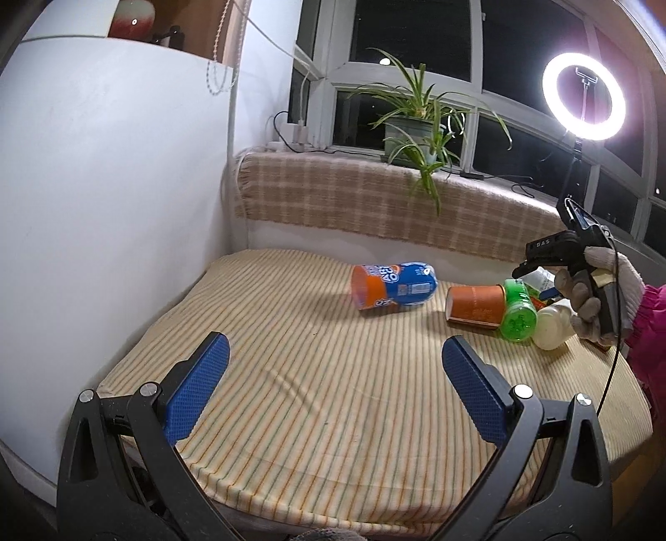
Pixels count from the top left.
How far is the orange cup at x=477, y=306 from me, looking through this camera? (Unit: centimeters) Approximately 32.7 centimeters.
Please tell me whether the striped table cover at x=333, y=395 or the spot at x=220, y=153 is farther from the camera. The spot at x=220, y=153, I'd say.
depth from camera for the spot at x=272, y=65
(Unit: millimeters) Somewhere near 517 millimeters.
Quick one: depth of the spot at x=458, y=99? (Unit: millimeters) Somewhere near 914 millimeters.
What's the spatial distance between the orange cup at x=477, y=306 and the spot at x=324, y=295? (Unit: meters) Best guess: 0.238 meters.
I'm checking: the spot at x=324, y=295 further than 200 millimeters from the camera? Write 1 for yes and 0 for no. 1
